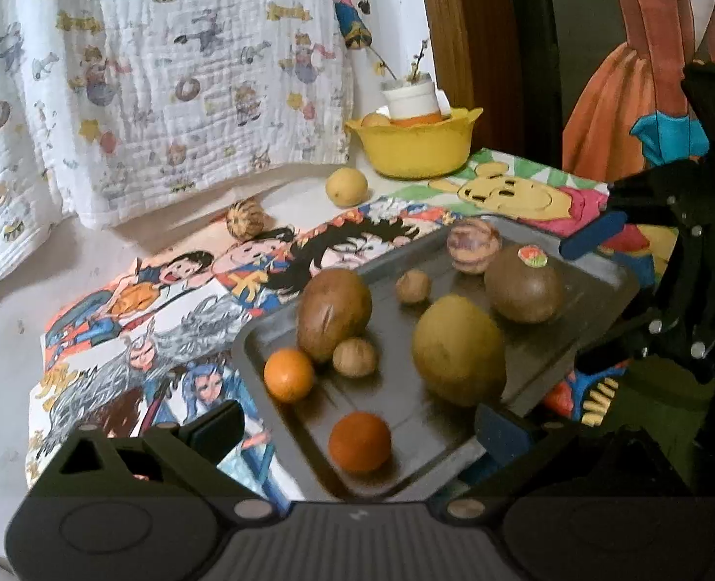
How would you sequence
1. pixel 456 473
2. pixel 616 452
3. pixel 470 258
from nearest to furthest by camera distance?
1. pixel 616 452
2. pixel 456 473
3. pixel 470 258

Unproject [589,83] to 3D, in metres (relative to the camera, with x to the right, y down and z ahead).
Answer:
(0.465, -0.430, 0.534)

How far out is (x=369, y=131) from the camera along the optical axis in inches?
19.83

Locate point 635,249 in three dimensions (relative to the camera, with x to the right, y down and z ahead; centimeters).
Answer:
(30.9, -5.1, 31.5)

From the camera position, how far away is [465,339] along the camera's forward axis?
182mm

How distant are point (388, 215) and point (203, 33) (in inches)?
14.37

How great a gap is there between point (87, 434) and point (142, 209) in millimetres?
391

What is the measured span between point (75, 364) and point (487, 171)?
623 millimetres

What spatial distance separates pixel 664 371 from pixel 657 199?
11.8 cm

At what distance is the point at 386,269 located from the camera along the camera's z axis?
0.333m

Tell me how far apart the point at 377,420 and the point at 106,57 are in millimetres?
488

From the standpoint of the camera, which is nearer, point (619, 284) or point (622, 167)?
point (619, 284)

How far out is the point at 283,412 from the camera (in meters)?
0.215

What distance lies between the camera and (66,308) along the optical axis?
385mm

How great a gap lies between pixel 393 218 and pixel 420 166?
0.130 meters

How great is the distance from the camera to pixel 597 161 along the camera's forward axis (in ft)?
2.029

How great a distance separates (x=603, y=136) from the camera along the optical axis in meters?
0.576

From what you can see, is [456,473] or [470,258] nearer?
[456,473]

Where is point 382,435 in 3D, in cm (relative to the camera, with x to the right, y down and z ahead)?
(1.3, 7.4, 17.4)

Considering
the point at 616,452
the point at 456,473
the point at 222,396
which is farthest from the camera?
the point at 222,396

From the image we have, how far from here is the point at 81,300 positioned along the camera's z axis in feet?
1.300

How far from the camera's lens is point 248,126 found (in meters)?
0.466
